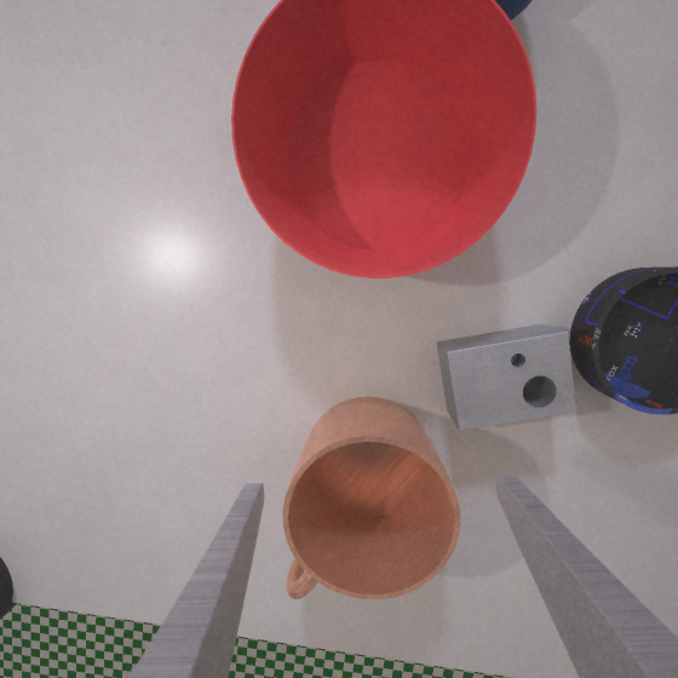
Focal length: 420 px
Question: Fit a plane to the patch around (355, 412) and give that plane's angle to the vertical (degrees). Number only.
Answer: 2

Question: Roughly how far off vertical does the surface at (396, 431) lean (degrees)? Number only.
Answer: 1

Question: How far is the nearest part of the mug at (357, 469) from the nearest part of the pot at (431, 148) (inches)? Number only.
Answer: 3.3

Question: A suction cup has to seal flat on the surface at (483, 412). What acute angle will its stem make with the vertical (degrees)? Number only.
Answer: 0

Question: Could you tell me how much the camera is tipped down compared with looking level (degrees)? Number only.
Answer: 81

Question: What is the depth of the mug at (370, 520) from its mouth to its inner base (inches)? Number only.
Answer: 2.9

